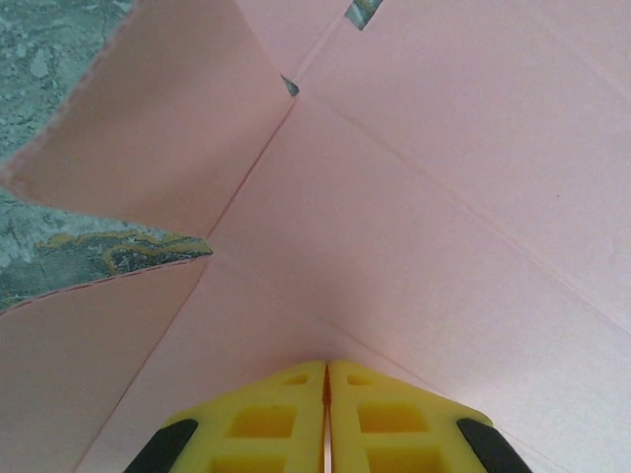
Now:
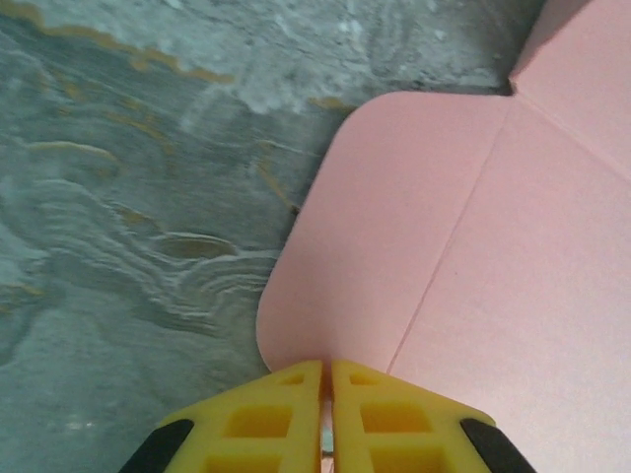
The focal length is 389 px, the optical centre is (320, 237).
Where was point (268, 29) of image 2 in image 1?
out of view
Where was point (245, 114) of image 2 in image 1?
out of view
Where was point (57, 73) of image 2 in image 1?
out of view
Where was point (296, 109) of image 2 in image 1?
[27, 259]
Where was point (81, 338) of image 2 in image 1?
out of view
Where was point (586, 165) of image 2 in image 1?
[403, 195]
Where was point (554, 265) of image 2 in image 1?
[396, 322]
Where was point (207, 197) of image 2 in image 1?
out of view
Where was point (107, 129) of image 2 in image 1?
out of view
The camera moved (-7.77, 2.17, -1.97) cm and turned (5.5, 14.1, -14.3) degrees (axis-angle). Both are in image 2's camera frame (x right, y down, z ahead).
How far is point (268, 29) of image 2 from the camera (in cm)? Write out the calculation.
Same point in image 1: out of view, so can't triangulate
Depth ~ 8.2 cm
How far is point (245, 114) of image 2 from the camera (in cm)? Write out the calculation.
Same point in image 1: out of view, so can't triangulate
Depth ~ 8.3 cm
